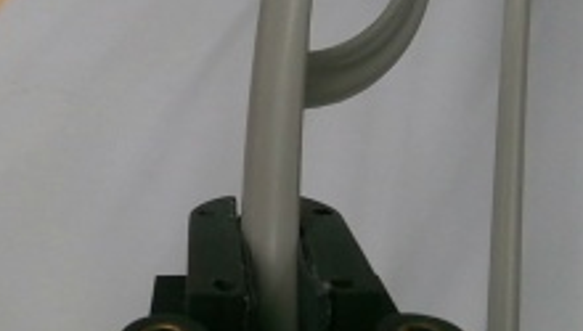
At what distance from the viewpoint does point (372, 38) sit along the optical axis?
136mm

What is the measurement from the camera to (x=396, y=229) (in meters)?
0.246

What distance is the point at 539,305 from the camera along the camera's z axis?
0.217m

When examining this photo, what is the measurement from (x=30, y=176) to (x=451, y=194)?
227 mm

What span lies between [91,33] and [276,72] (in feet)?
1.060

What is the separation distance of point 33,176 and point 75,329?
0.107m

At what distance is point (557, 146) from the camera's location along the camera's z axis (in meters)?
0.251

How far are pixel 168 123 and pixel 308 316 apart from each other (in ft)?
0.807

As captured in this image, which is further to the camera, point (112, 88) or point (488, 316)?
point (112, 88)

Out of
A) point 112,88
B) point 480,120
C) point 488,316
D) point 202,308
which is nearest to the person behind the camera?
point 202,308

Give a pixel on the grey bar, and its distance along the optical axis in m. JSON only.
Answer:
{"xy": [274, 94], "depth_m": 0.092}

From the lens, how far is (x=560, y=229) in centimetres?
23.1

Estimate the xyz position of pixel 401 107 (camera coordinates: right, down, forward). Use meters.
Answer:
(0.049, -0.026, 0.281)

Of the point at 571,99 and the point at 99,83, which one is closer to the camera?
the point at 571,99

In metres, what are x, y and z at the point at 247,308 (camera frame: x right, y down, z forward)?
(-0.006, 0.020, 0.078)

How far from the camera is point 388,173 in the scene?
0.263 meters

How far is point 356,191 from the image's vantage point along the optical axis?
0.261m

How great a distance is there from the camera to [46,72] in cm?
36.6
